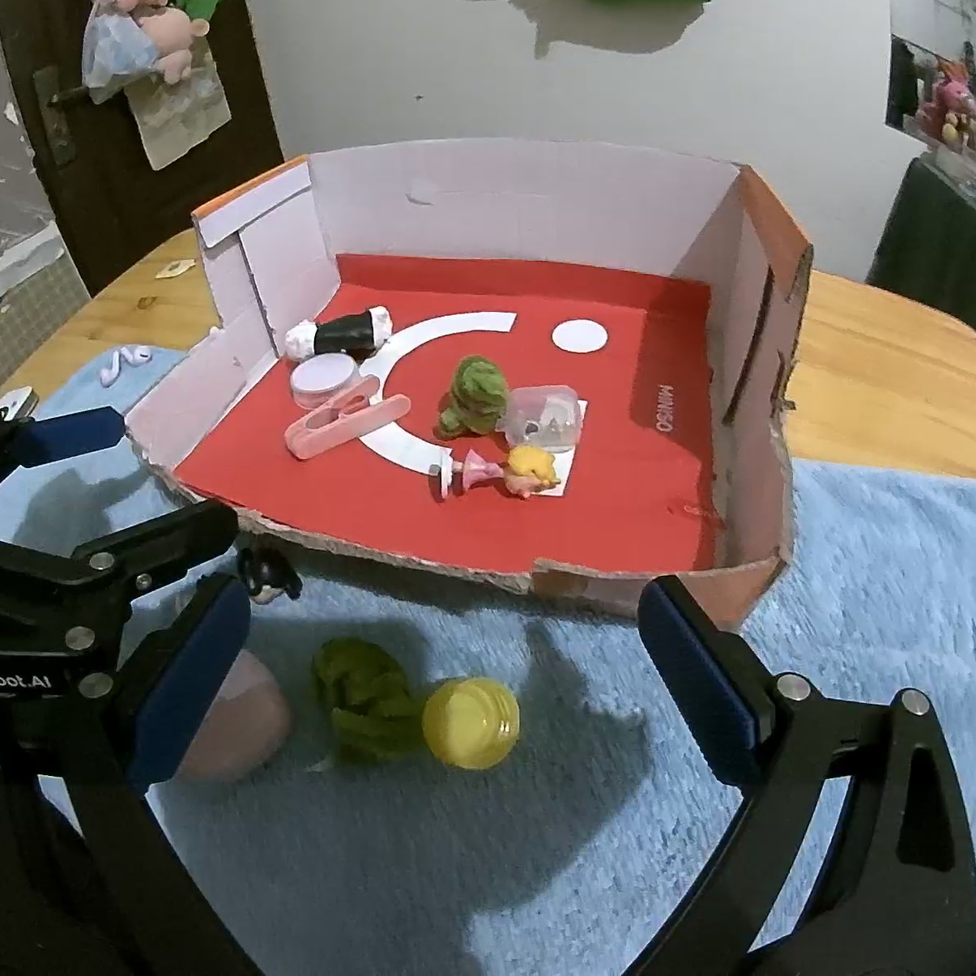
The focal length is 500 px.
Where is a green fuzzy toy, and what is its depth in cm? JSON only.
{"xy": [478, 389], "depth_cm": 21.7}
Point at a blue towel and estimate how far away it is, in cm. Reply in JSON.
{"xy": [532, 835], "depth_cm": 11.9}
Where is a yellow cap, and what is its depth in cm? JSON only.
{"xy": [469, 718], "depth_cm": 13.6}
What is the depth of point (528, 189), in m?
0.269
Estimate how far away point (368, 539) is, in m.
0.201
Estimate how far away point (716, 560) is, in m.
0.162
